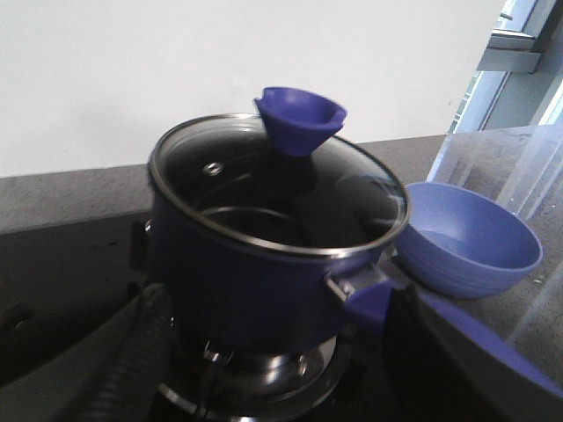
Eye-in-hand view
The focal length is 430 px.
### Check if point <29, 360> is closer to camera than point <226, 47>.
Yes.

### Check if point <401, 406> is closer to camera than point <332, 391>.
Yes.

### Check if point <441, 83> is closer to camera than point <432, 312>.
No.

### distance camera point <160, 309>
0.100 metres.

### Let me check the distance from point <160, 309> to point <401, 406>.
0.061 metres.

